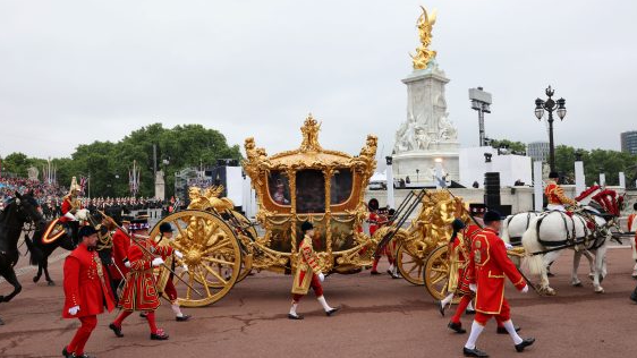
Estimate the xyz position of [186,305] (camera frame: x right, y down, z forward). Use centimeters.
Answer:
(-220, 210, 848)

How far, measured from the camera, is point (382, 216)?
12.0 m

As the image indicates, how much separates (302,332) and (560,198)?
644cm

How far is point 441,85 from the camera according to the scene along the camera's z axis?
1798 inches

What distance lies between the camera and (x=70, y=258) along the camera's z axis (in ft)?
18.1

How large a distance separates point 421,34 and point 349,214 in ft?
137

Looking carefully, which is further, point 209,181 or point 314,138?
point 209,181

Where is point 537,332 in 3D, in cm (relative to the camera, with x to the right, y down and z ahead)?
(290, 203, 679)

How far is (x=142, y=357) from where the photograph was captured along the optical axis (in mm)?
5992

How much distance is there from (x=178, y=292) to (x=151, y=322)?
132 inches

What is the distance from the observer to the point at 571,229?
936 cm

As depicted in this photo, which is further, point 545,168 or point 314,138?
point 545,168

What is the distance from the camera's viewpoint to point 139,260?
656 cm

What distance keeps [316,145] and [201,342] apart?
4257 mm

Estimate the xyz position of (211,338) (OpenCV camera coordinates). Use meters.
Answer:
(-1.42, 2.12, 6.78)

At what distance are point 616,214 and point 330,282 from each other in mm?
5928

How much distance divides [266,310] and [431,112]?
125 ft

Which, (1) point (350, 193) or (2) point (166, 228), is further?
(1) point (350, 193)

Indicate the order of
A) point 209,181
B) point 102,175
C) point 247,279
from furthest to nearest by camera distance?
1. point 102,175
2. point 209,181
3. point 247,279

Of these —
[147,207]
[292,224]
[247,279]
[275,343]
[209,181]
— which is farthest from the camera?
[147,207]

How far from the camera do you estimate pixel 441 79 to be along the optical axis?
45.2 meters

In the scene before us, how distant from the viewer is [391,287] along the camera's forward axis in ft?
33.9

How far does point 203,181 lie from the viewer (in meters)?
38.1
